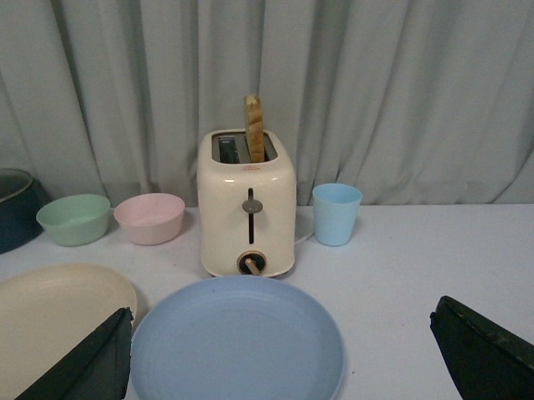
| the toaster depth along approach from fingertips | 13 in |
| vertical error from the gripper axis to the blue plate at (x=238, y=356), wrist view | 10 in down |
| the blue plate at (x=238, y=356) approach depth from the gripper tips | 8 in |
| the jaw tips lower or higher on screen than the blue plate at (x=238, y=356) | higher |
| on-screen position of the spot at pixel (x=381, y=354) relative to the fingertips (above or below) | below |
